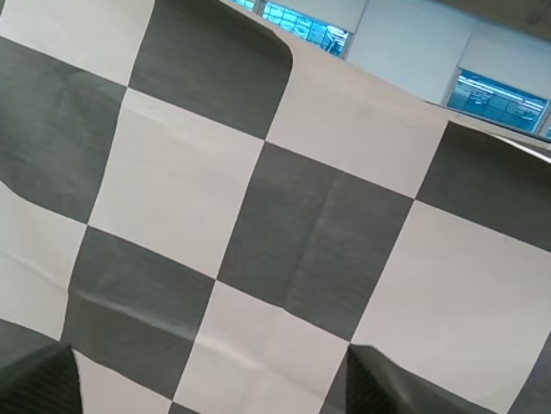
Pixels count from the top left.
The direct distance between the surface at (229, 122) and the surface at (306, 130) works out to 0.08 m.
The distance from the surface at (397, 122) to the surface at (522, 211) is 0.14 m.
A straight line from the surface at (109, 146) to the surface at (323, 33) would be 4.80 m long.
